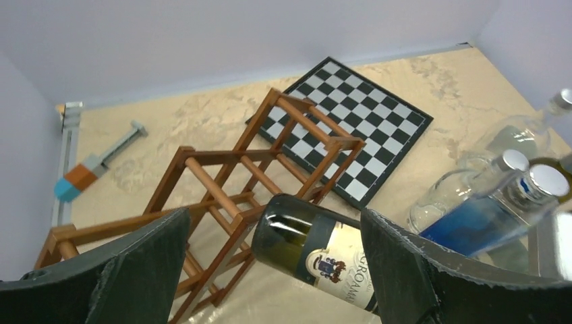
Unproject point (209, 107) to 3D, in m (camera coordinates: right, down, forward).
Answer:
(-0.194, -0.136, 0.694)

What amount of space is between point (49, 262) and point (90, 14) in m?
0.472

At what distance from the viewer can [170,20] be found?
1.927 feet

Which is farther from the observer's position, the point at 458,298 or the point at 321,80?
the point at 321,80

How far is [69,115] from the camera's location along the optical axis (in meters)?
0.666

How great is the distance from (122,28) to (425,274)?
27.16 inches

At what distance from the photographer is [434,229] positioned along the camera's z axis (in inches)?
15.67

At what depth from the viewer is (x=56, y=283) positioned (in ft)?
0.203

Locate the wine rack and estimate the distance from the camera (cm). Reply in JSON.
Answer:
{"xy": [223, 196], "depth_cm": 32.4}

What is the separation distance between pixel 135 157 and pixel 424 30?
0.816 meters

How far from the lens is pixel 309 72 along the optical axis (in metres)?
0.742

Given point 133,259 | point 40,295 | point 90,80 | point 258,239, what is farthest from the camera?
point 90,80

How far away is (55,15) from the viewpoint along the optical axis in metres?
0.525

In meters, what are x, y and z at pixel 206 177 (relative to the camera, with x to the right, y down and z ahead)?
(-0.097, 0.014, 0.333)

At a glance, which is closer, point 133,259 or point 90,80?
point 133,259

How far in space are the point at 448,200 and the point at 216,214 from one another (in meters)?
0.364

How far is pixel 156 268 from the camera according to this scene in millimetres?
108

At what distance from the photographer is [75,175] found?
548 millimetres
